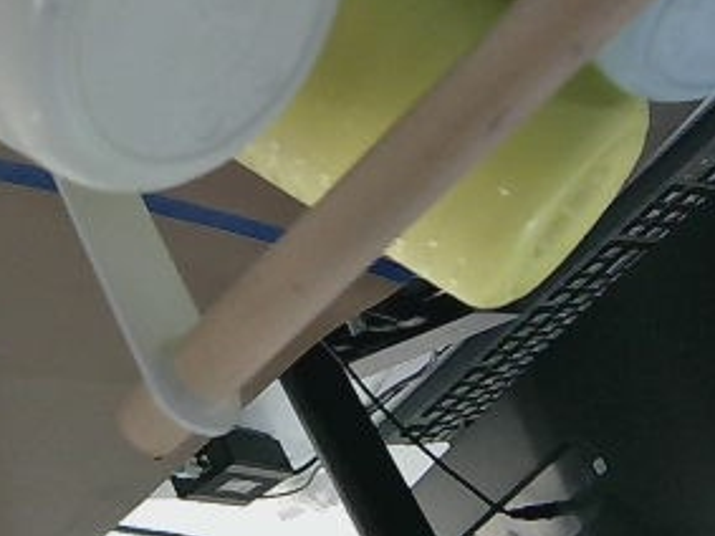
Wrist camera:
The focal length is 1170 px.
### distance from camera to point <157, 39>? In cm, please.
14.8 centimeters.

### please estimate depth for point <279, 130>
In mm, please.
244 millimeters.

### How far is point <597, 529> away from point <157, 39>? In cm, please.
56.4 centimeters.

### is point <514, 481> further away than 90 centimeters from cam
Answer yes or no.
No.

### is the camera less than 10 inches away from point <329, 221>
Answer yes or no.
Yes.

